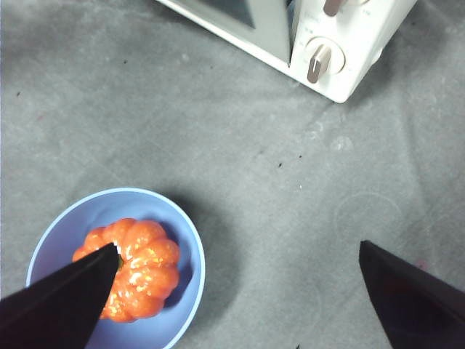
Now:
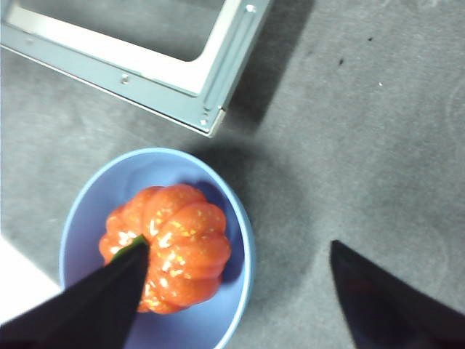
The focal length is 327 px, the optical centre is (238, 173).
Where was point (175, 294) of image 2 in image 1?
[136, 306]
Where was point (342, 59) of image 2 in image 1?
[281, 163]
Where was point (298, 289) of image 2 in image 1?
[220, 319]
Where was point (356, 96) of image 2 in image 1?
[285, 190]
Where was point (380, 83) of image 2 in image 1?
[300, 186]
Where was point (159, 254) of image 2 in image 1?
[131, 272]
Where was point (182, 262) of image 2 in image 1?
[148, 281]
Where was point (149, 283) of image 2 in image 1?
[117, 293]
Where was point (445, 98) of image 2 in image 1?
[335, 206]
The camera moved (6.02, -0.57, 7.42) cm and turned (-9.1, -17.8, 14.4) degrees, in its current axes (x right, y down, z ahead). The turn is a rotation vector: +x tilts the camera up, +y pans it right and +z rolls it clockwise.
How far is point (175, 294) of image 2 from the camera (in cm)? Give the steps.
In image 1: (136, 306)
Lens distortion: small
Corrected for the turn = (136, 306) rotated by (9.1, 17.8, -14.4) degrees = (269, 253)
Shift in x = 269 - 175 = 94 px
Pixels from centre = 269 - 238 = 31 px
Depth = (focal length * move right - pixels from centre * move ahead) / shift = (327 * 6.02 - 31 * 7.42) / 94 = (1968.54 - 230.02) / 94 = 1738.52 / 94 = 18.5 cm
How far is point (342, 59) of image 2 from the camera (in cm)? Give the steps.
In image 1: (281, 163)
Lens distortion: small
Corrected for the turn = (281, 163) rotated by (9.1, 17.8, -14.4) degrees = (382, 81)
Shift in x = 382 - 342 = 40 px
Pixels from centre = 382 - 238 = 144 px
Depth = (focal length * move right - pixels from centre * move ahead) / shift = (327 * 6.02 - 144 * 7.42) / 40 = (1968.54 - 1068.48) / 40 = 900.06 / 40 = 22.5 cm
